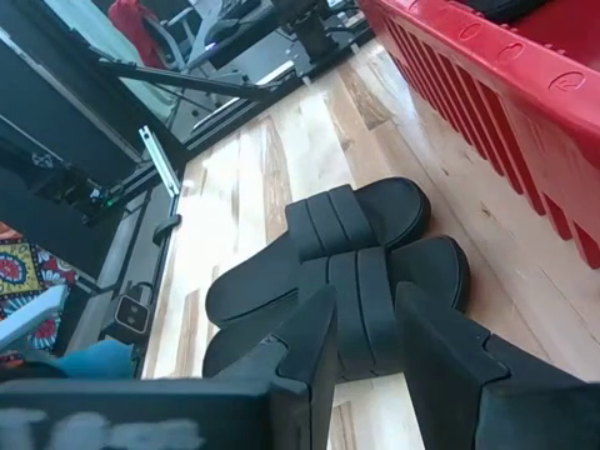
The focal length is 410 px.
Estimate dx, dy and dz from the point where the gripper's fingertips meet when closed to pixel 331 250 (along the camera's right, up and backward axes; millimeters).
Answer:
(11, -4, -261)

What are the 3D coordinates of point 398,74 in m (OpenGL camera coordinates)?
(0.149, 0.228, -0.605)

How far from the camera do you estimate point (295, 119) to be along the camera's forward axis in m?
0.707

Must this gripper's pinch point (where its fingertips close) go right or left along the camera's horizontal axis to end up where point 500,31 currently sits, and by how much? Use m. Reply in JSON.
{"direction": "right", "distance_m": 0.063}

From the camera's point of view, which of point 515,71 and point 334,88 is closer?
point 515,71

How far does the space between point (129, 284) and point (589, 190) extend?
55.6 centimetres

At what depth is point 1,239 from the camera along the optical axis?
219.0 cm

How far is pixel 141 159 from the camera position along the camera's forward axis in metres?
0.874

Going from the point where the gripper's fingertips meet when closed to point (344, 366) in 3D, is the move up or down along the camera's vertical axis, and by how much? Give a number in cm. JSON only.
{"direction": "down", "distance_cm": 8.7}

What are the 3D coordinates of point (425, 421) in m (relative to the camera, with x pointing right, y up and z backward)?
(0.026, -0.040, -0.080)

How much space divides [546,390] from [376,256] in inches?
11.39

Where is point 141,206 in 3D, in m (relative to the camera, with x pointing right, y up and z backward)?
(-0.319, 0.037, -0.845)

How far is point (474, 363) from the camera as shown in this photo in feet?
0.204

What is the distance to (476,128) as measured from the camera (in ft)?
1.044

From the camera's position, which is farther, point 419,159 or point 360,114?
point 360,114

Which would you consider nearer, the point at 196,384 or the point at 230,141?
the point at 196,384

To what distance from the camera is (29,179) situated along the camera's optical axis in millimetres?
812

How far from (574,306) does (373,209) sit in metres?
0.196

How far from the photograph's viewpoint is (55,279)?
2.330m

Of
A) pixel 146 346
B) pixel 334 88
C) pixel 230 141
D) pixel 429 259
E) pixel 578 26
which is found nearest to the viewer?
pixel 429 259

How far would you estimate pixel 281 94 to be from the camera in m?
0.803

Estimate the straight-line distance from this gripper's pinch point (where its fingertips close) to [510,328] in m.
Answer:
0.227

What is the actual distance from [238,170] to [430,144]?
13.86 inches

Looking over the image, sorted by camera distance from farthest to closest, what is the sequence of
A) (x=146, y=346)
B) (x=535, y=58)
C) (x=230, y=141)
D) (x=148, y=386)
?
1. (x=230, y=141)
2. (x=146, y=346)
3. (x=535, y=58)
4. (x=148, y=386)

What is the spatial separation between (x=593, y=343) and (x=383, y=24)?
36.4cm

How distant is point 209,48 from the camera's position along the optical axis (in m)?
1.135

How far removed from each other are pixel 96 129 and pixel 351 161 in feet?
1.873
